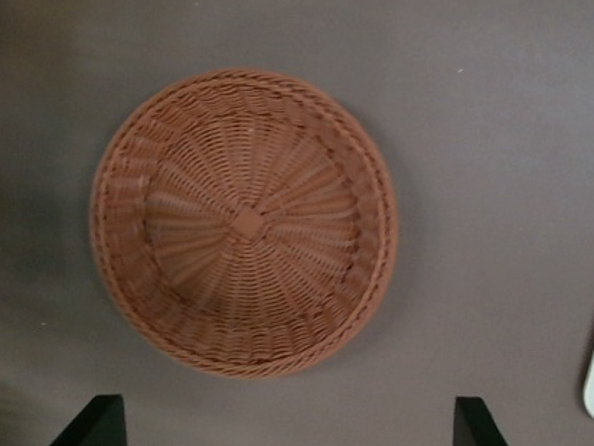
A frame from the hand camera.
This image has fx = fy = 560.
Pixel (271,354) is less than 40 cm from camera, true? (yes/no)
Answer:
No.
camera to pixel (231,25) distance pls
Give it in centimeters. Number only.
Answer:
55.6
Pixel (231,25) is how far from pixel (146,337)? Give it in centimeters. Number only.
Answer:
31.9
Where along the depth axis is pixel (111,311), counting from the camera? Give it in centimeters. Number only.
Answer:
61.7
